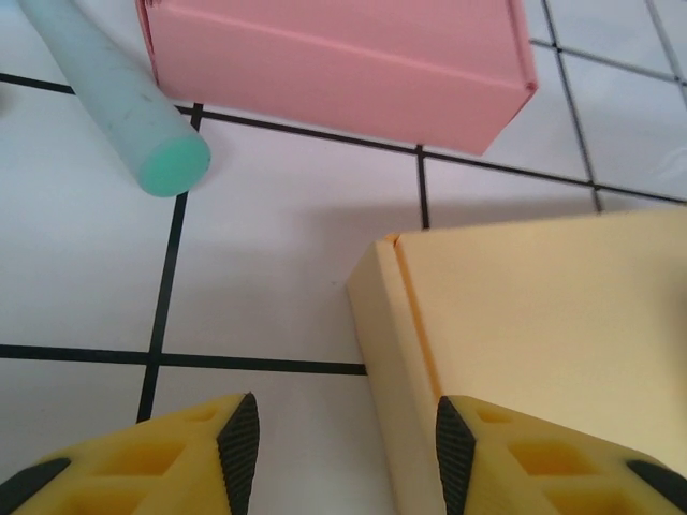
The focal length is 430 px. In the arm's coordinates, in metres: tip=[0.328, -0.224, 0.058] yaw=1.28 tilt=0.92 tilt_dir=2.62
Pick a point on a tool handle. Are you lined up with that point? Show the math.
Tool handle: pixel (118, 102)
Where the gripper would land if lowered straight down: (300, 425)
Error right in the picture ≈ -0.070 m
Error up in the picture ≈ 0.093 m
Picture right, in the arm's axes = (cos(yaw), sin(yaw)) = (cos(1.28), sin(1.28)) = (0.287, 0.958)
Picture up, in the arm's axes = (-sin(yaw), cos(yaw)) = (-0.958, 0.287)
Move = error right * picture right + error up * picture up = -0.070 * (0.287, 0.958) + 0.093 * (-0.958, 0.287) = (-0.109, -0.040) m
Goal = tip + move = (0.328, -0.224) + (-0.109, -0.040) = (0.219, -0.264) m
Length of the move = sqrt((-0.109)^2 + (-0.040)^2) = 0.116 m
Lined up (within 0.02 m)? 0.116 >= 0.02, so no
